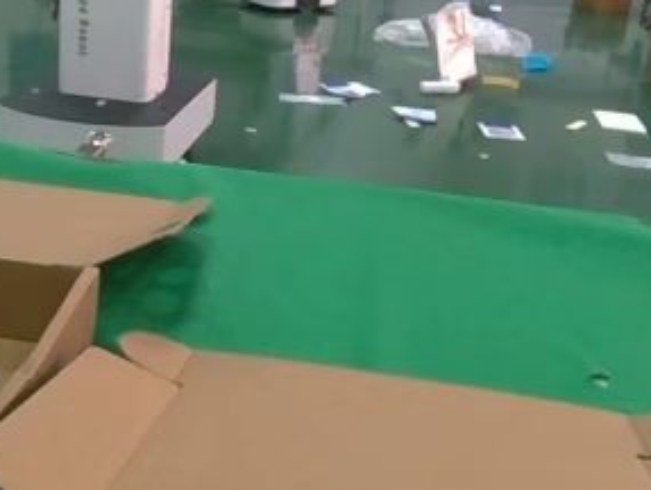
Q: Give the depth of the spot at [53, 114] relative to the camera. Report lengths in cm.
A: 244cm
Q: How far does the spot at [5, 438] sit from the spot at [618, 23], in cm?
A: 625cm
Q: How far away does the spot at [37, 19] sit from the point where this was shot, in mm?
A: 4781mm
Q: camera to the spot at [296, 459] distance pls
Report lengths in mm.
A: 395mm
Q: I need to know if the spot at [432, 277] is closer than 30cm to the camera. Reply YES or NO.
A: NO
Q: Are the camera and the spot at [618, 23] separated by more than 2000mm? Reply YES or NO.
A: YES
